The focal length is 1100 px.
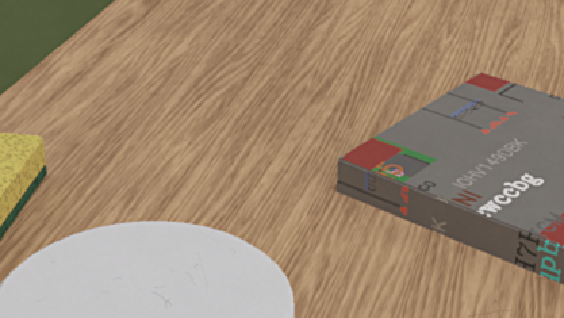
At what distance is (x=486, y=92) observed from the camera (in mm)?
665

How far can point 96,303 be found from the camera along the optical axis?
10.51 inches

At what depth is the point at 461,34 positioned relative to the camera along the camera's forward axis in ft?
2.627

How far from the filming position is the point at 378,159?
591 millimetres

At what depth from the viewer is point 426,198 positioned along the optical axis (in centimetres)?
56.0

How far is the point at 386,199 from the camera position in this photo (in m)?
0.579

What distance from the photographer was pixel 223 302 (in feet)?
0.878

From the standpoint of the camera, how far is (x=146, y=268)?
0.919 feet

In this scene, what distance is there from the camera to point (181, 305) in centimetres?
26.7
